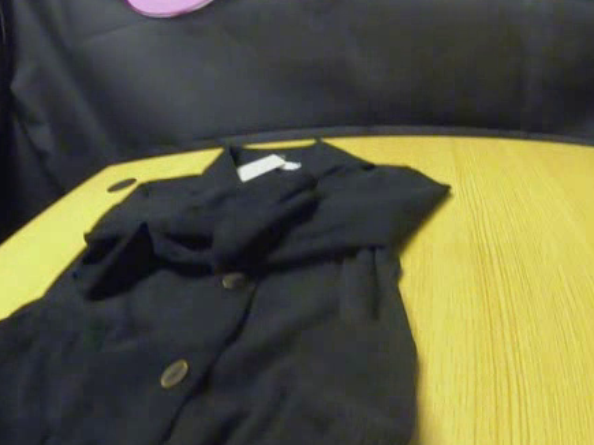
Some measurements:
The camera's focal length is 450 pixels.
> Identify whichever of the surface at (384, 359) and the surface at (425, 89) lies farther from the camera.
surface at (425, 89)
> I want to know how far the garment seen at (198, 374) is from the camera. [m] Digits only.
0.253
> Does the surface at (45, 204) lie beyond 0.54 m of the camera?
yes
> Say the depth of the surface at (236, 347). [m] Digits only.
0.273
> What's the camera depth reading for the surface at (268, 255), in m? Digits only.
0.369
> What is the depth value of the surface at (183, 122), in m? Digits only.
1.023
